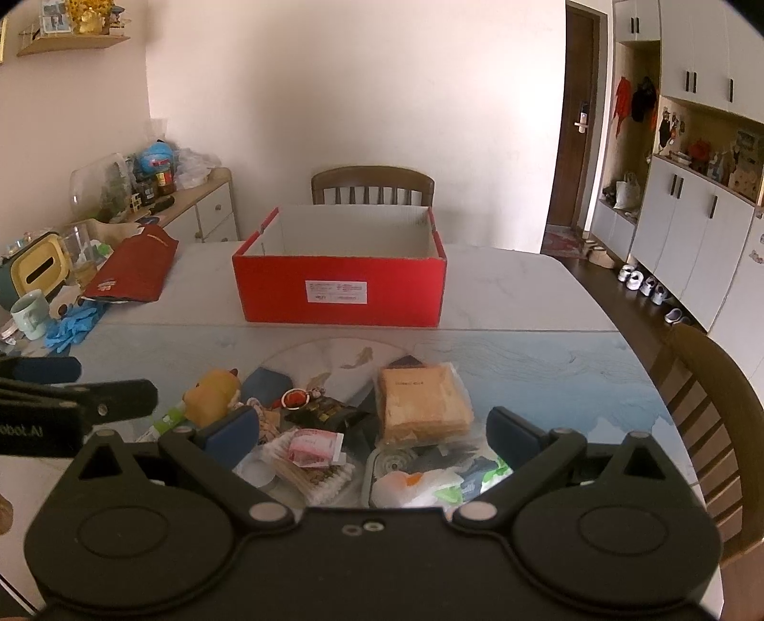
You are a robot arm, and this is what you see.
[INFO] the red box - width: 27 centimeters
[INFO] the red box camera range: 43 centimeters
